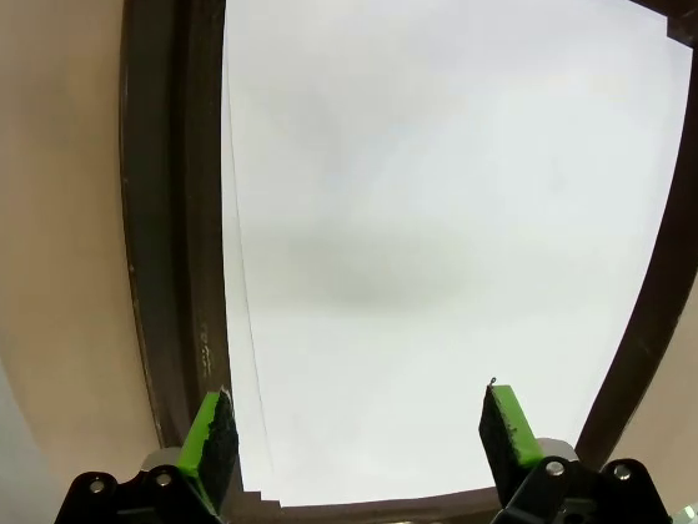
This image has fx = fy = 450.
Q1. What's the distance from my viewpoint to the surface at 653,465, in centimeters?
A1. About 34.1cm.

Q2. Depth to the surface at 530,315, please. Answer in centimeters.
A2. About 22.7cm.

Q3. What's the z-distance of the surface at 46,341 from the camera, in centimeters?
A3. About 19.7cm.

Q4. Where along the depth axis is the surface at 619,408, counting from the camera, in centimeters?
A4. About 25.2cm.

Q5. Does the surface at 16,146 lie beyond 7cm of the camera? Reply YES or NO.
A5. YES.

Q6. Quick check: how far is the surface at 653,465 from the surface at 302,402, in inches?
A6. About 14.5in.

